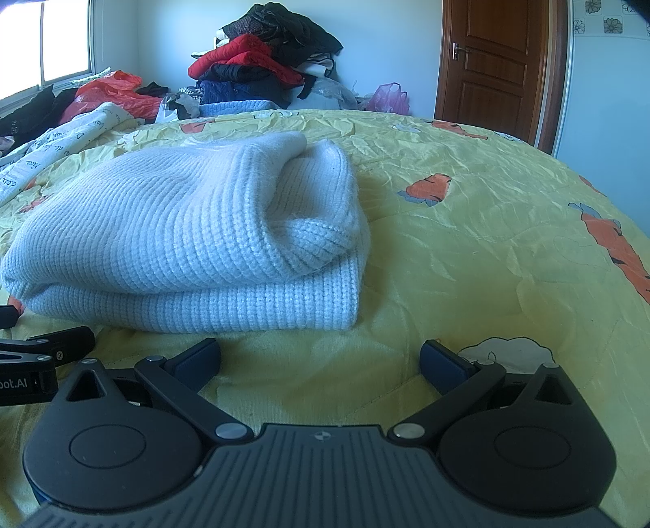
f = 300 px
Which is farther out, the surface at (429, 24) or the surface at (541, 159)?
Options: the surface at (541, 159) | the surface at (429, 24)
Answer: the surface at (429, 24)
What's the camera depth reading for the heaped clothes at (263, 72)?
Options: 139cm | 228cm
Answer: 139cm
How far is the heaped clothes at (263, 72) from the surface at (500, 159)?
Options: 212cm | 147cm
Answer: 147cm
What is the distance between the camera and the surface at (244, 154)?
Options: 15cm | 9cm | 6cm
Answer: 15cm
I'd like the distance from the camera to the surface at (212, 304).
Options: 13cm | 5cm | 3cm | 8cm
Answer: 13cm
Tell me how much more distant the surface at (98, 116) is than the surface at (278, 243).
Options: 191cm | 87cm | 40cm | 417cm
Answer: 40cm
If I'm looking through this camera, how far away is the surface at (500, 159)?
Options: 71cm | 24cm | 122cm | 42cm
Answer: 42cm
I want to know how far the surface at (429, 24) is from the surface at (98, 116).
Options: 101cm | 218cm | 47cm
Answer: 218cm
